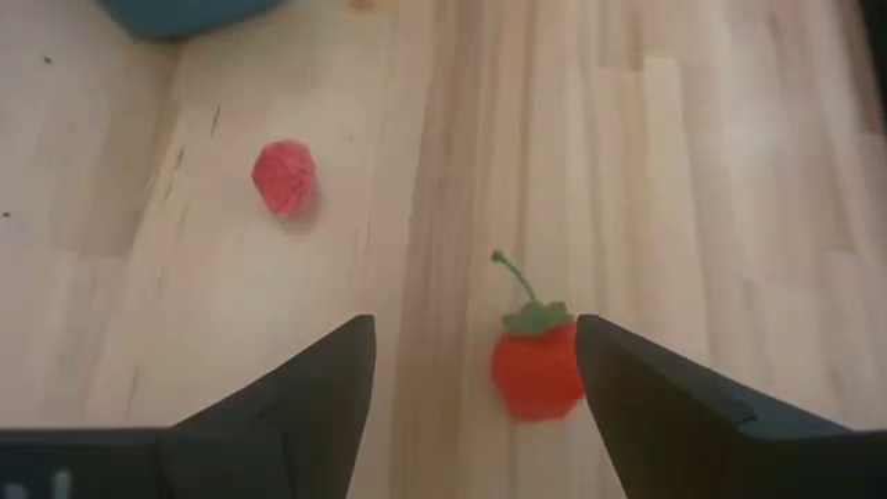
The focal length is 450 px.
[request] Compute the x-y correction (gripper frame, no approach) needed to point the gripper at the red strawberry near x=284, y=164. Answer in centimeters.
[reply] left by 7.2, up by 2.7
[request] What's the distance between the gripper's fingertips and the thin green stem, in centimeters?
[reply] 9.8
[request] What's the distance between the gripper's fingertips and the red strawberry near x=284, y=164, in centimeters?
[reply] 11.2
